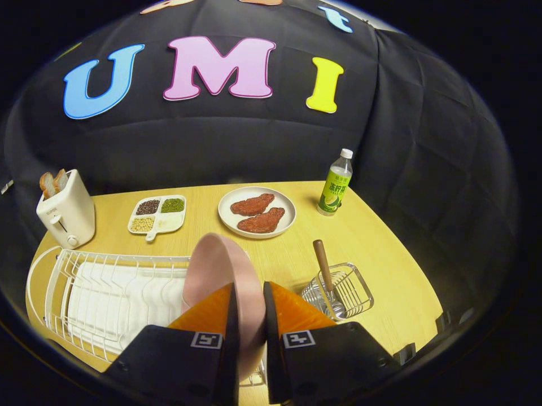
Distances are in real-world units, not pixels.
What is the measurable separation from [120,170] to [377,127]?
1084 millimetres

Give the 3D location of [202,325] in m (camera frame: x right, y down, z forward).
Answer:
(-0.034, 0.074, 0.071)

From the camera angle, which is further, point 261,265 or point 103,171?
point 103,171

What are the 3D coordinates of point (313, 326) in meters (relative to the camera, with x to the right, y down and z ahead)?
(0.024, 0.073, 0.074)

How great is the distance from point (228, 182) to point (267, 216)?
0.929ft

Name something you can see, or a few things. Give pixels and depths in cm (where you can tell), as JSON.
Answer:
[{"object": "spoon", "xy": [326, 270], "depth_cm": 23.1}, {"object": "dish rack", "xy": [106, 299]}, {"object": "table", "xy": [394, 248], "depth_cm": 41.8}, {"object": "toaster", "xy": [67, 211]}, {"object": "small wire basket", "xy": [343, 294]}, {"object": "bottle", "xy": [337, 184], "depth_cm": 43.8}]

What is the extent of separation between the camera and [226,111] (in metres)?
0.48

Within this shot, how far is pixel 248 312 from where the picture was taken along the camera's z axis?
0.286 feet

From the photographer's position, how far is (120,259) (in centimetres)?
22.7

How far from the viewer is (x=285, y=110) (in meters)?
0.55

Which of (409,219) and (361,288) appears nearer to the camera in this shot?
(361,288)

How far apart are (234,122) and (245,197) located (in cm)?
27.2

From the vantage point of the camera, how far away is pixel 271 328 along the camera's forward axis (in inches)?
2.99

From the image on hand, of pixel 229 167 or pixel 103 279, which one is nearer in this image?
pixel 103 279

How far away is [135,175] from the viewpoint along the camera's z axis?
0.49m

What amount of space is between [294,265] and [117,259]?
33.5 centimetres

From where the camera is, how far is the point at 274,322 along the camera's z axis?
8.1cm

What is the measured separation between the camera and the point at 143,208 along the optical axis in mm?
406
